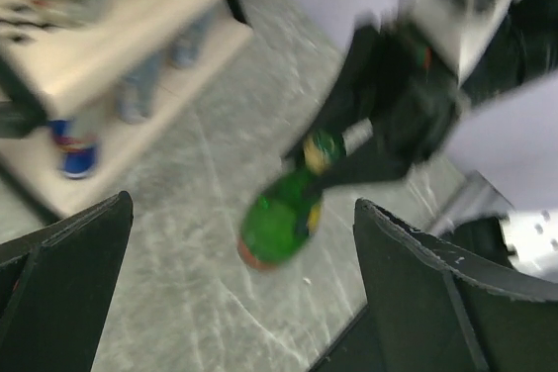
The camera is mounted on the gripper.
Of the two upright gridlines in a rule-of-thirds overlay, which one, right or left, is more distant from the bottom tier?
right
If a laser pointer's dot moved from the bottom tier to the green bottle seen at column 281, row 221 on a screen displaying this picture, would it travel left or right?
right
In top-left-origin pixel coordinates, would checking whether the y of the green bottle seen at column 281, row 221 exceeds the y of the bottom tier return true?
yes
